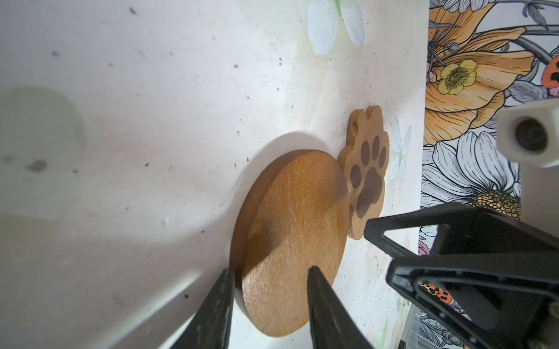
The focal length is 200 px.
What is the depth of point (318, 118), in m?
0.141
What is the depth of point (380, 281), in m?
0.287
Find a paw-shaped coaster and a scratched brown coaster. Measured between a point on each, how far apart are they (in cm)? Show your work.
Paw-shaped coaster: at (364, 155), depth ≈ 18.6 cm
Scratched brown coaster: at (290, 234), depth ≈ 11.3 cm
Offset in the image plane ≈ 9.0 cm
Depth offset = 18.6 - 11.3 = 7.3 cm
Straight-line distance = √(offset in the image plane² + depth offset²) = √(9.0² + 7.3²) = 11.6 cm
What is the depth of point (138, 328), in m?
0.071
